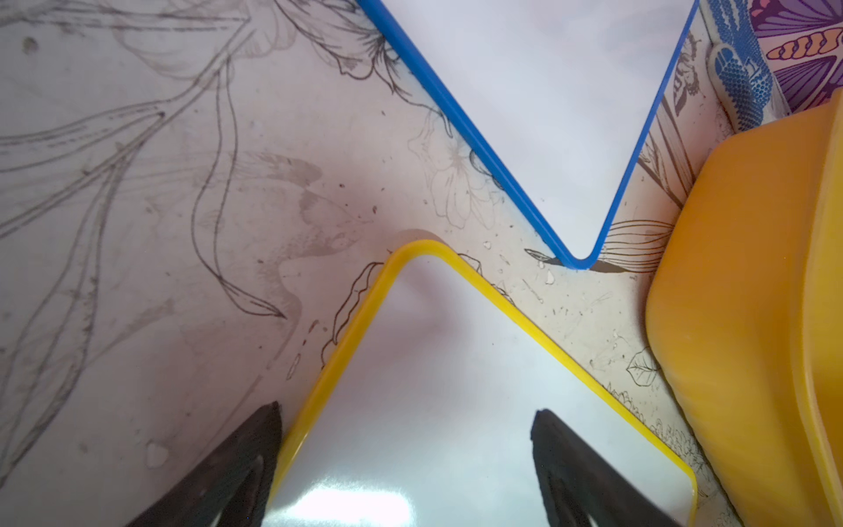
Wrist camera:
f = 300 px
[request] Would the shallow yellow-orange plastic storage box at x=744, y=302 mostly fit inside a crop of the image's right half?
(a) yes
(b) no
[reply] (a) yes
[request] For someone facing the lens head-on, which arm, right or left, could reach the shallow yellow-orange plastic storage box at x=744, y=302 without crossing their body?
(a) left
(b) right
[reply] (a) left
